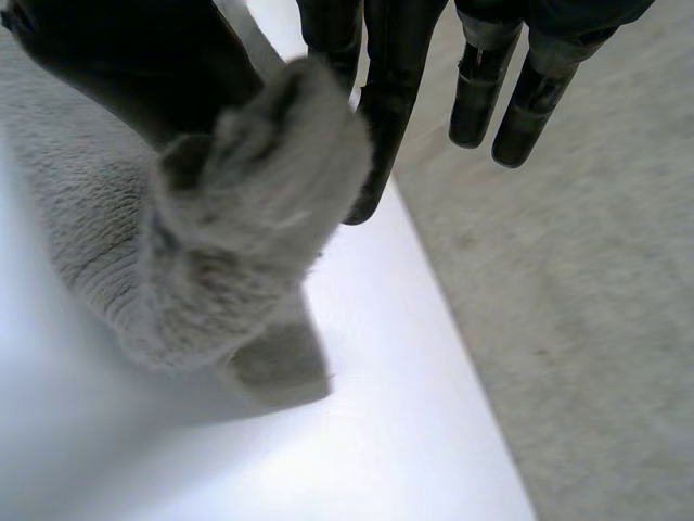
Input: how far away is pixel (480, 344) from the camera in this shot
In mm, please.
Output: 677 mm.
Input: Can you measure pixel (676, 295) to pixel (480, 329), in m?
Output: Best guess: 0.257 m.
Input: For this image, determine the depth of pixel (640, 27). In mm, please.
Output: 585 mm.
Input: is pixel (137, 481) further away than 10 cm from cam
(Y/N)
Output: Y
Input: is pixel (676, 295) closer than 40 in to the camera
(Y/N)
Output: Y
